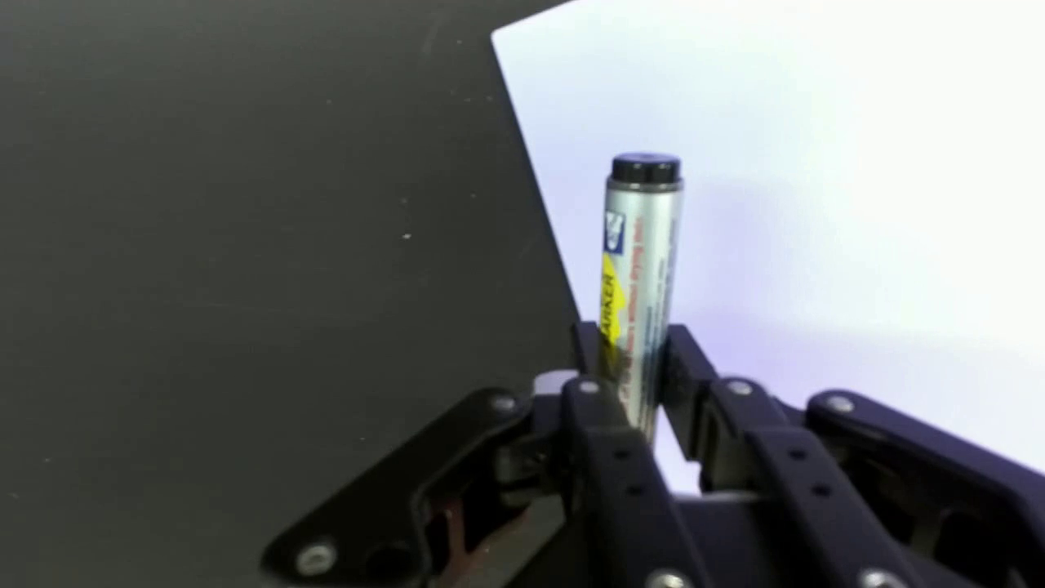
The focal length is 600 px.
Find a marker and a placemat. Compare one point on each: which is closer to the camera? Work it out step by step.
Marker: pixel (641, 261), depth ≈ 14.5 cm
Placemat: pixel (848, 163), depth ≈ 20.6 cm
Depths: 14.5 < 20.6
Closer to the camera: marker
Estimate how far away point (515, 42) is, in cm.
18.8
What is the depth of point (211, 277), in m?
0.225
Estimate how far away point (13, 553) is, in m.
0.290
